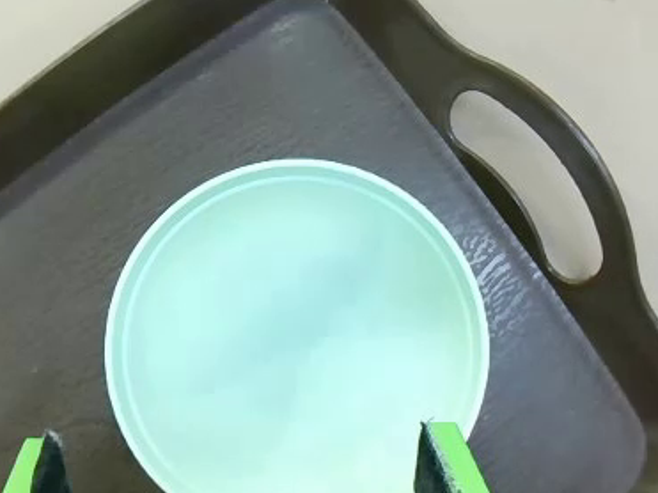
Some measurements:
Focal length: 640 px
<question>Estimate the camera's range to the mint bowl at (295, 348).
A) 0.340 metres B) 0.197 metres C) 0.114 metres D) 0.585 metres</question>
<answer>B) 0.197 metres</answer>
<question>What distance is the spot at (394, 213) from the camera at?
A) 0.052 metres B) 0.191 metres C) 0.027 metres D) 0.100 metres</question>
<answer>B) 0.191 metres</answer>
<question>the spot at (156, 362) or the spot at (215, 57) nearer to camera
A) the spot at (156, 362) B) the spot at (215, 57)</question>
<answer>A) the spot at (156, 362)</answer>
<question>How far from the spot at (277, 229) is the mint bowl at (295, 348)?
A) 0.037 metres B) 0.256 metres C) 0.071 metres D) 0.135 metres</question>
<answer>A) 0.037 metres</answer>
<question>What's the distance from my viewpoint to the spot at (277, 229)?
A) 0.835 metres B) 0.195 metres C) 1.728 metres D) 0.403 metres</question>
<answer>B) 0.195 metres</answer>
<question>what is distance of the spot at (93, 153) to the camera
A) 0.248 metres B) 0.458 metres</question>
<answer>A) 0.248 metres</answer>
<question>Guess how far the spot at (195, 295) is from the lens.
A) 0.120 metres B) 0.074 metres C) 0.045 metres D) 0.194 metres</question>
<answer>D) 0.194 metres</answer>
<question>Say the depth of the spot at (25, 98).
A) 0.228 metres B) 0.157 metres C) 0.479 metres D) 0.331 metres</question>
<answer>A) 0.228 metres</answer>
